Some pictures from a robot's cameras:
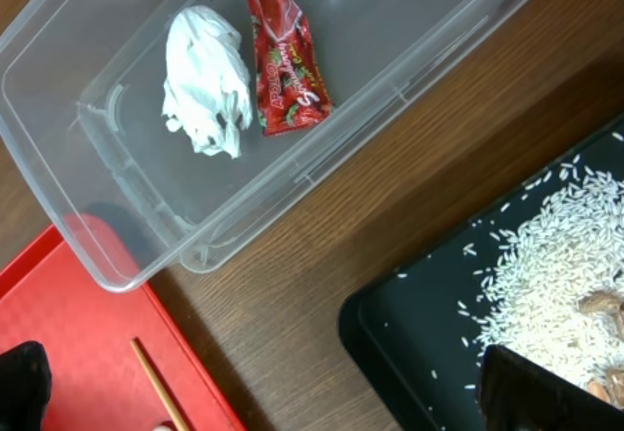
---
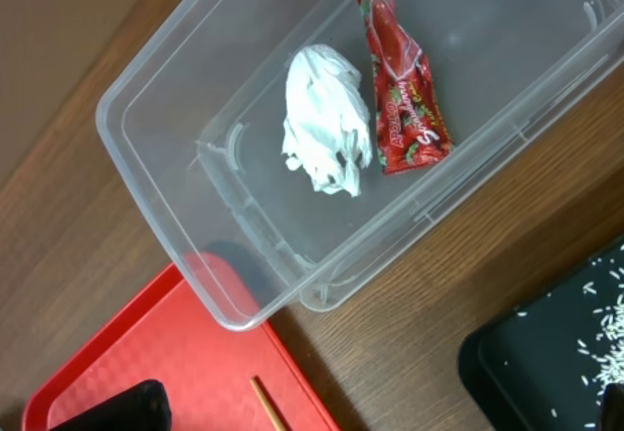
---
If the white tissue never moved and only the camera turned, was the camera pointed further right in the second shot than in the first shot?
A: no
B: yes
A
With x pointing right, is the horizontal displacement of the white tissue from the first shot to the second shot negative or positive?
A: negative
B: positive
B
